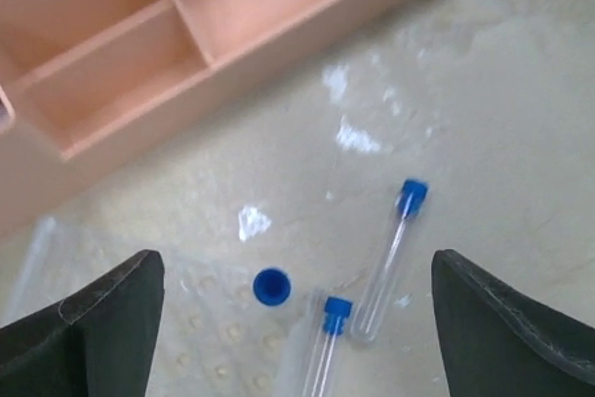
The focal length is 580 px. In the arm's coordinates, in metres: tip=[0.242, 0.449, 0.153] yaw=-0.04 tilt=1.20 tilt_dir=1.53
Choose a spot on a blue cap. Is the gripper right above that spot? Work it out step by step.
Blue cap: at (270, 280)
Going straight down, the gripper lands at: (299, 318)
Error right in the picture ≈ -0.010 m
Error up in the picture ≈ 0.005 m
Picture right, in the arm's axes = (cos(yaw), sin(yaw)) = (cos(-0.04), sin(-0.04)) = (0.999, -0.040)
Picture up, in the arm's axes = (-sin(yaw), cos(yaw)) = (0.040, 0.999)
Move = error right × picture right + error up × picture up = -0.010 × (0.999, -0.040) + 0.005 × (0.040, 0.999) = (-0.010, 0.005) m
Target = tip + move = (0.242, 0.449) + (-0.010, 0.005) = (0.232, 0.454) m
Distance to move = √((-0.010)² + 0.005²) = 0.011 m
Lined up (within 0.02 m)? 0.011 < 0.02, so yes
